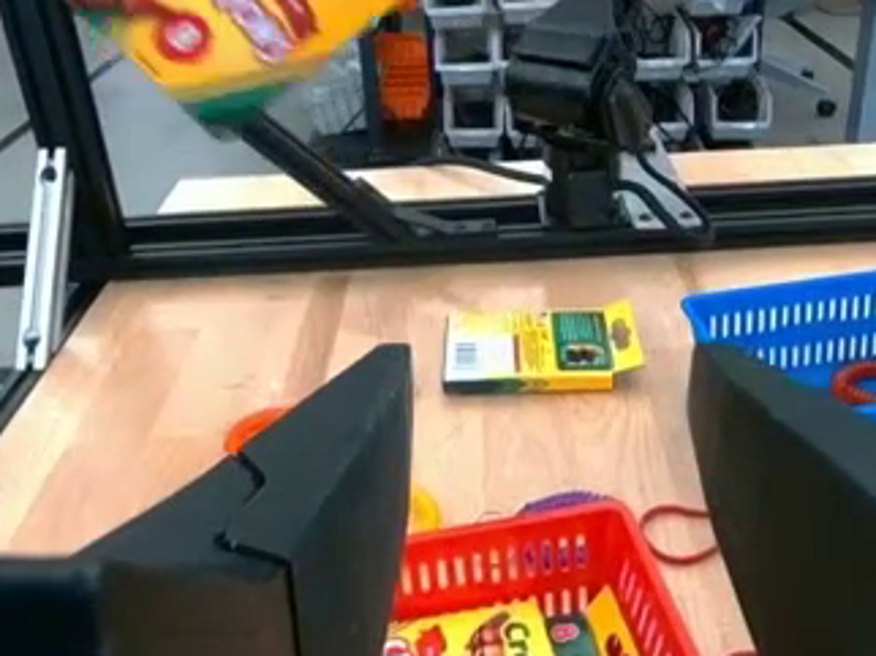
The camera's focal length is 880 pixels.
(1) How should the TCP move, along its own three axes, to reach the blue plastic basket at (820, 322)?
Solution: 0.192 meters right, 0.171 meters down, 0.354 meters forward
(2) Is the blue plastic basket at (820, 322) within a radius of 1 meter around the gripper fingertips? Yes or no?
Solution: yes
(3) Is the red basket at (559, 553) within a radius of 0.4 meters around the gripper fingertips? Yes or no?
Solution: yes
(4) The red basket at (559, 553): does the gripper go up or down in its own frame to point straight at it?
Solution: down
